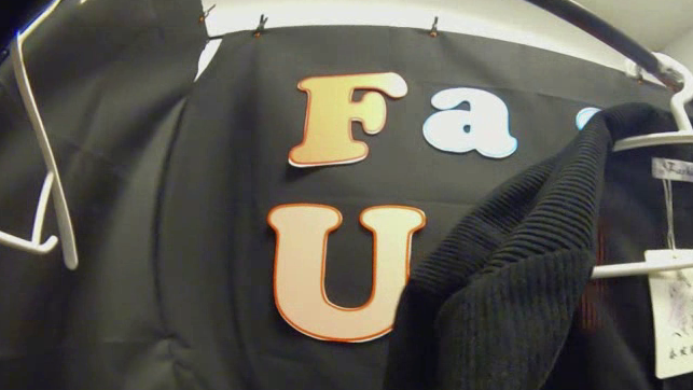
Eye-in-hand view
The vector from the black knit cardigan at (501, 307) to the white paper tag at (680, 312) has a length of 13.4 centimeters.
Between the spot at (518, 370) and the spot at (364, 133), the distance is 75.7 centimeters.
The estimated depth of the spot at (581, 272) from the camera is 9.7 centimeters.
